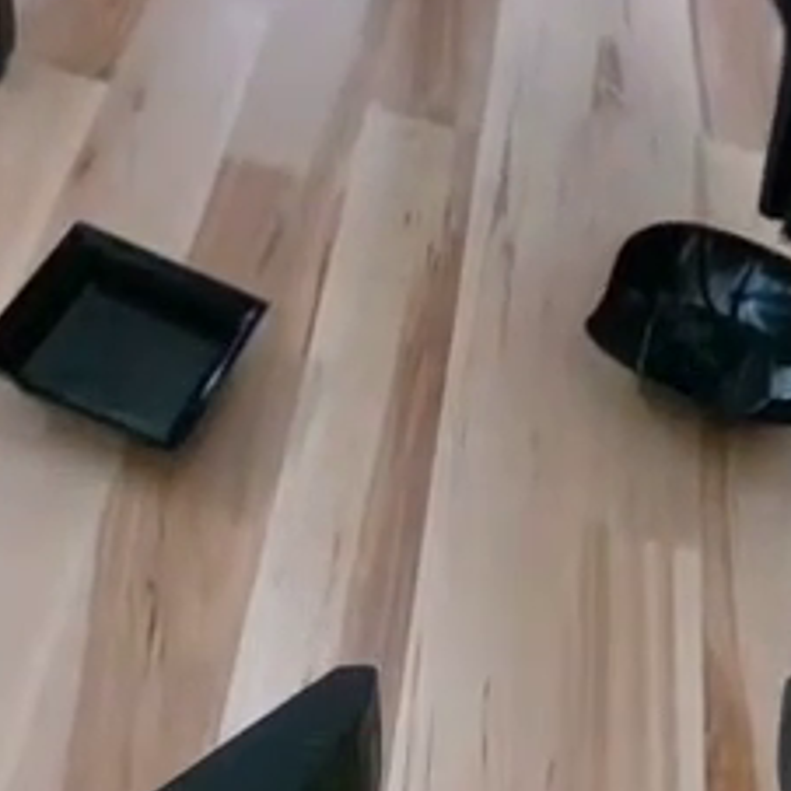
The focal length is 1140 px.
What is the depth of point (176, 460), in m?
0.320
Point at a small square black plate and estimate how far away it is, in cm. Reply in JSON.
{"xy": [117, 337], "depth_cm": 33.0}
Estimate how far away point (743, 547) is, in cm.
36.2
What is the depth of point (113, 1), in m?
0.414
